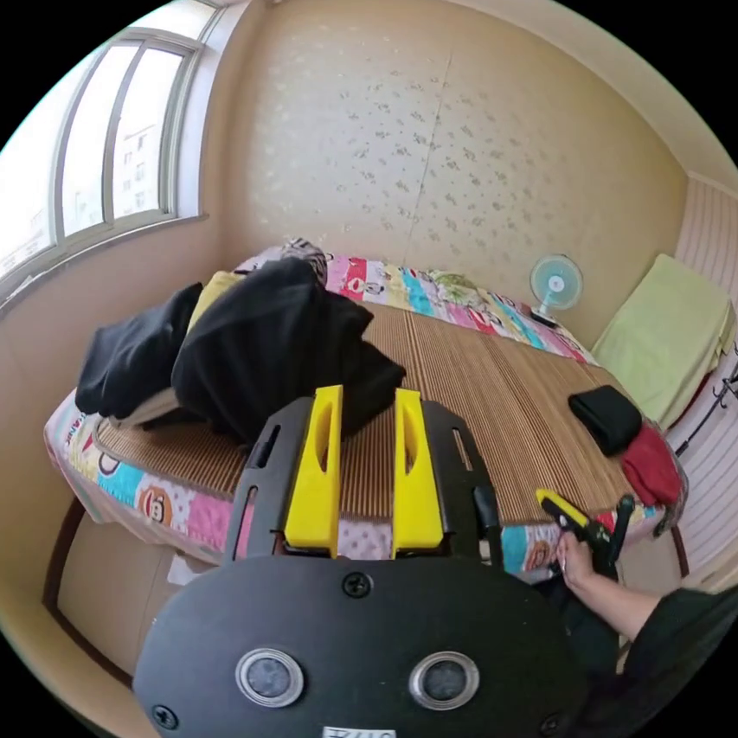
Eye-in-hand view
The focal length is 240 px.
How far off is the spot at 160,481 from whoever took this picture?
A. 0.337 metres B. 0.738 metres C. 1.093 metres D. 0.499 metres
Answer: A. 0.337 metres
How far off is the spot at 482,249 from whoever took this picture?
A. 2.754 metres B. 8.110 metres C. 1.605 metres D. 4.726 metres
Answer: C. 1.605 metres
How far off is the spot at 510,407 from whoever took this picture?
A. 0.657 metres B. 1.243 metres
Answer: A. 0.657 metres
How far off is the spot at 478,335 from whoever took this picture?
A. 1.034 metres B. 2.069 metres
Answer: A. 1.034 metres
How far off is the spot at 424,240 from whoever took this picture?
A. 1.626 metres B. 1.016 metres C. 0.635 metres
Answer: A. 1.626 metres
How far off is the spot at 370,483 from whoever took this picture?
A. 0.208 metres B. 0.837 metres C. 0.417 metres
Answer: C. 0.417 metres
